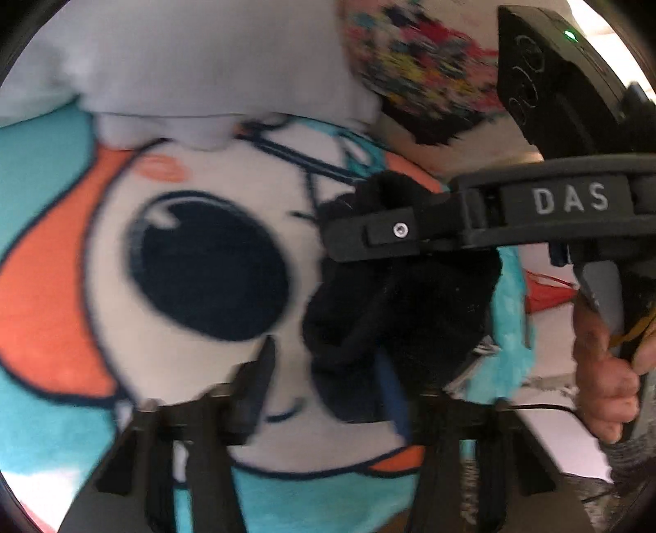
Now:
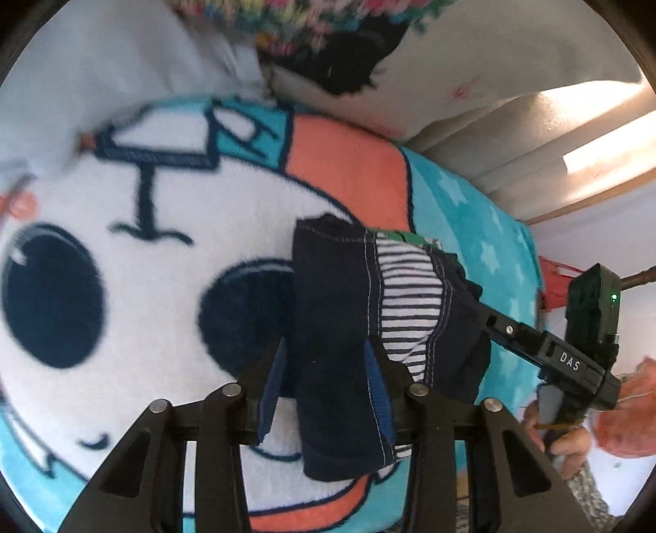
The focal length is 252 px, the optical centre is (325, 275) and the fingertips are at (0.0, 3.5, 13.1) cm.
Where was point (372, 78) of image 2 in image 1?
[448, 140]
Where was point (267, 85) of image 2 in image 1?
[370, 124]
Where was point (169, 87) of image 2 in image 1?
[319, 108]
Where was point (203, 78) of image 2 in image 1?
[340, 108]
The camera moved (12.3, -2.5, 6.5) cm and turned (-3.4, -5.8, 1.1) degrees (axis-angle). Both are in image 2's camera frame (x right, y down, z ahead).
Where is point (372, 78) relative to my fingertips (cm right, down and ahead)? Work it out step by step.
Same point in image 1: (448, 140)
Lens distortion: too large to triangulate
Estimated depth ≈ 13.2 cm
Right of the camera ≈ 3.2 cm
Down from the camera ≈ -13.6 cm
Offset = (right, down, depth) − fingertips = (3.2, -13.6, 13.2) − (0.0, 3.5, 13.1) = (3.2, -17.1, 0.1) cm
Between the fingers? no
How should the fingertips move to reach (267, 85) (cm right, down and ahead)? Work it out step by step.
Same point in image 1: (370, 124)
Lens distortion: too large to triangulate
Estimated depth ≈ 16.7 cm
Right of the camera ≈ -5.0 cm
Down from the camera ≈ -16.3 cm
Offset = (right, down, depth) − fingertips = (-5.0, -16.3, 16.7) − (0.0, 3.5, 13.1) = (-5.0, -19.8, 3.6) cm
Between the fingers? no
